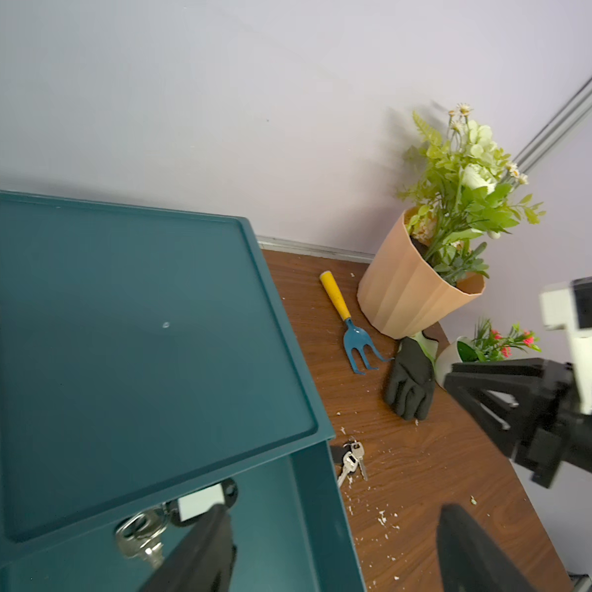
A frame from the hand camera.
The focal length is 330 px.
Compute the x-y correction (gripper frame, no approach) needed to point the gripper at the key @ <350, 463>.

Move the gripper 0.025 m right and 0.306 m down.

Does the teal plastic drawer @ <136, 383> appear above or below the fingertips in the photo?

The teal plastic drawer @ <136, 383> appears above the fingertips in the photo.

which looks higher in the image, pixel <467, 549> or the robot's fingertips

The robot's fingertips are higher in the image.

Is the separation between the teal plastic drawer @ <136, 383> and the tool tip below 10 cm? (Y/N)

N

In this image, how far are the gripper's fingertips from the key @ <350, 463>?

My estimate: 0.419 m.

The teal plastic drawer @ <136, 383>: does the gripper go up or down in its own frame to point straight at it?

It's down.

